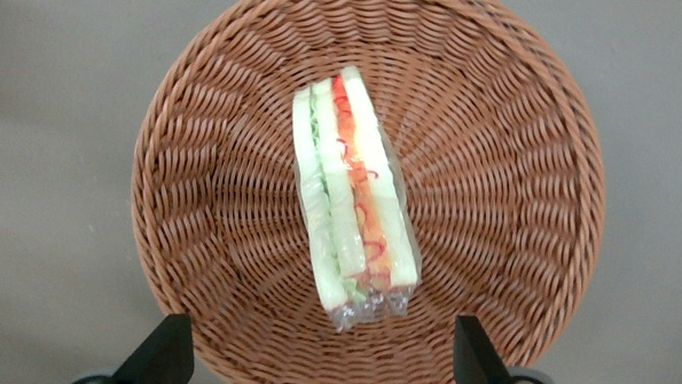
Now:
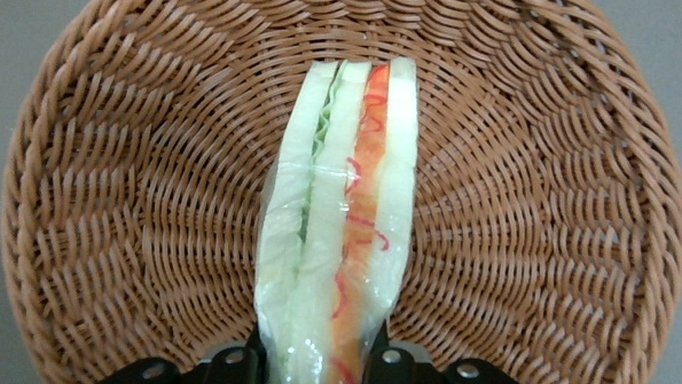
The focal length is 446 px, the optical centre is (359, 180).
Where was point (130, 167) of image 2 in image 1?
[205, 207]
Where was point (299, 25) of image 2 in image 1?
[281, 67]
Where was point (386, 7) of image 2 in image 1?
[332, 33]
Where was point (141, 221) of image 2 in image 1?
[225, 241]
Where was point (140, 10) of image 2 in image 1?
[181, 99]
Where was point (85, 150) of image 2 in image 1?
[176, 203]
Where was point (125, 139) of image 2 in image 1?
[196, 187]
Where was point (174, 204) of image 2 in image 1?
[243, 220]
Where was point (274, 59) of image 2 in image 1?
[273, 96]
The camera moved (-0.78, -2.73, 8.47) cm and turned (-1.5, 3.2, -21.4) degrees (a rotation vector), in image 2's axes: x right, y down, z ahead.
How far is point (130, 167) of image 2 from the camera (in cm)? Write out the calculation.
Match in image 1: (205, 207)
Lens distortion: small
With the camera's turn undone = (205, 207) rotated by (1.5, -3.2, 21.4) degrees = (180, 132)
Parallax in x = 180 - 130 = 50 px
Pixels from centre = 180 - 359 = -179 px
Depth = (focal length * move right - pixels from centre * move ahead) / parallax = (446 * (-0.78) - (-179) * 8.47) / 50 = (-347.88 - (-1516.13)) / 50 = 1168.25 / 50 = 23.4 cm
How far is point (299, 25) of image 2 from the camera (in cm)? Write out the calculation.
Match in image 1: (281, 67)
Lens distortion: small
With the camera's turn undone = (281, 67) rotated by (1.5, -3.2, 21.4) degrees = (305, 28)
Parallax in x = 305 - 299 = 6 px, too small to triangulate
Depth ≈ 21.6 cm
